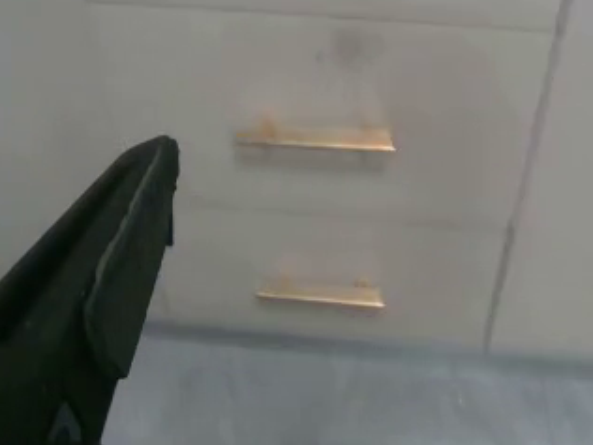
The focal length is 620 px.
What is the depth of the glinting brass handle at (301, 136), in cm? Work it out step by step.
Real size ≈ 15.2 cm
Endpoints: (235, 133), (392, 141)
Size in pixels = √((392 − 235)² + (141 − 133)²) = 157 px
Depth = focal length × real size / size in pixels = 620 × 15.2 / 157 = 60.0 cm
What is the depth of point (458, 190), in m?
0.628
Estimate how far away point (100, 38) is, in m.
0.540
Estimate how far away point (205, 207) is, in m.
0.669
